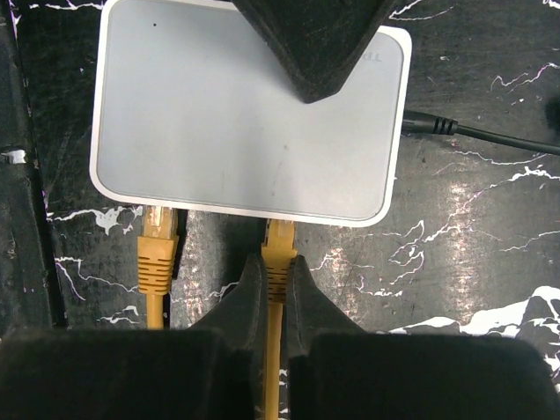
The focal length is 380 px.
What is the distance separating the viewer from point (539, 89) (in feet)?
0.51

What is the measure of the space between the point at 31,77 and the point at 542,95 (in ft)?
0.67

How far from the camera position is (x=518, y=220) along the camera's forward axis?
0.524 ft

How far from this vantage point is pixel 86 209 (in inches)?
5.90

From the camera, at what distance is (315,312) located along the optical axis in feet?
0.29

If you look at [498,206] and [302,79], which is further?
[498,206]

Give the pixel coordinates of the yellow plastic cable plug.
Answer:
[278, 240]

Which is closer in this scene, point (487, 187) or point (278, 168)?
point (278, 168)

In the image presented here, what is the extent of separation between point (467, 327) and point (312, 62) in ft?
0.42

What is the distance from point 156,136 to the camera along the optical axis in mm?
127

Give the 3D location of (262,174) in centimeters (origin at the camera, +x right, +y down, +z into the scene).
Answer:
(-0.6, -1.2, 13.0)

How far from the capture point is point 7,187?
150mm

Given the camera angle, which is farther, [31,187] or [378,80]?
[31,187]

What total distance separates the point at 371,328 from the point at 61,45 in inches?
6.53

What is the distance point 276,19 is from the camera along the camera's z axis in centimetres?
9.4

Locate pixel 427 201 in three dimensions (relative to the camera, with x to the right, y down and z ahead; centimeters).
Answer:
(6.1, -0.4, 15.7)

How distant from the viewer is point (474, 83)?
6.04 inches

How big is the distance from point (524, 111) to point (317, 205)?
0.10m
